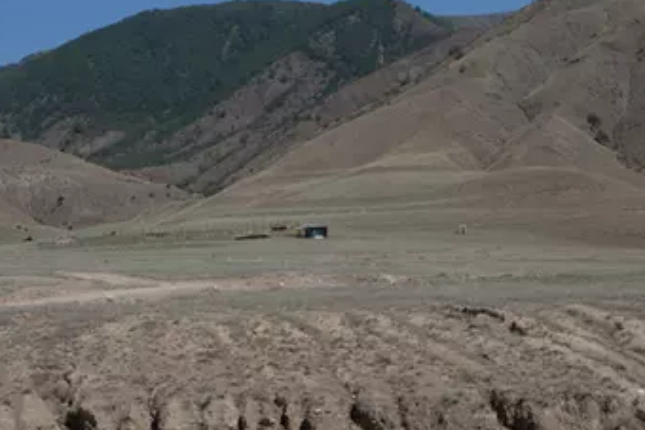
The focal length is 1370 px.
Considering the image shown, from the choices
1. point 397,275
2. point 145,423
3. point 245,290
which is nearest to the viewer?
point 145,423

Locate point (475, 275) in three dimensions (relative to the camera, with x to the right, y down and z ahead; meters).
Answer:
(6.20, 2.46, 55.43)

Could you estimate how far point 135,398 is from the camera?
27867 millimetres

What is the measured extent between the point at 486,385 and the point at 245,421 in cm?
518

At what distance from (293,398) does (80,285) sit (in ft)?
78.7

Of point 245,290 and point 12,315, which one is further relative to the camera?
point 245,290

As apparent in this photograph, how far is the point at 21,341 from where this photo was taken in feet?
104

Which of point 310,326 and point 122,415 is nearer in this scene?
point 122,415

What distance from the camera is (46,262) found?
6656cm

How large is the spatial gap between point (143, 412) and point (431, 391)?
5.86 meters

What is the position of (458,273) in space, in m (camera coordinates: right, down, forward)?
(5.66, 2.45, 57.01)

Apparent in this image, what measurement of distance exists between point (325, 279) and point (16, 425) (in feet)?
85.7

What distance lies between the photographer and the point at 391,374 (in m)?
29.3

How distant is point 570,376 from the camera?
2906cm

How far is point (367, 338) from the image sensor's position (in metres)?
32.4

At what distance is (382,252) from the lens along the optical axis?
74.5m

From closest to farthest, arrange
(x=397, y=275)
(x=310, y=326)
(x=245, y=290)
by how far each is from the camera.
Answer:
(x=310, y=326) → (x=245, y=290) → (x=397, y=275)

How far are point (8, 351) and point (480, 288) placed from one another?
18.7 m

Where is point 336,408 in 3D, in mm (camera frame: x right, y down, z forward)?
(282, 3899, 27524)

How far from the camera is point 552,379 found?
28.8 metres

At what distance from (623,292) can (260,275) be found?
16.5m

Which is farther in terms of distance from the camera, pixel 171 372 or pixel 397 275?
pixel 397 275

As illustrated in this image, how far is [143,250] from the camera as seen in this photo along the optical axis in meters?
80.2
